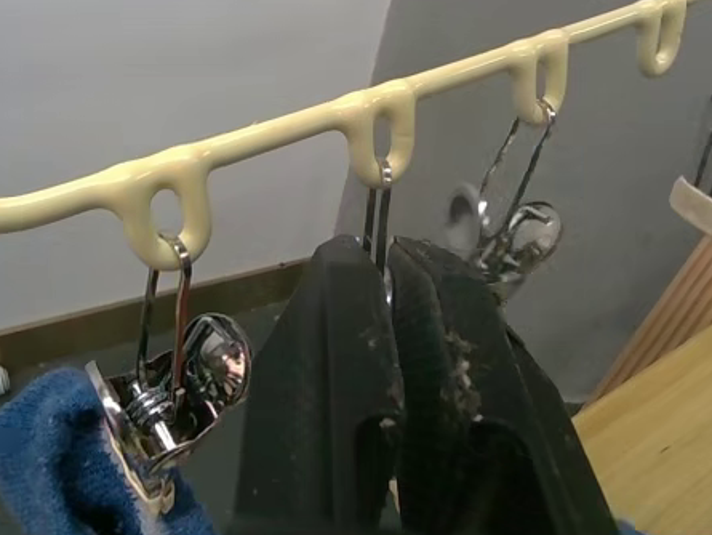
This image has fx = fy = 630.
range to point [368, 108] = 0.104 m
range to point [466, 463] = 0.066 m
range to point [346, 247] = 0.089 m
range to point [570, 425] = 0.068 m
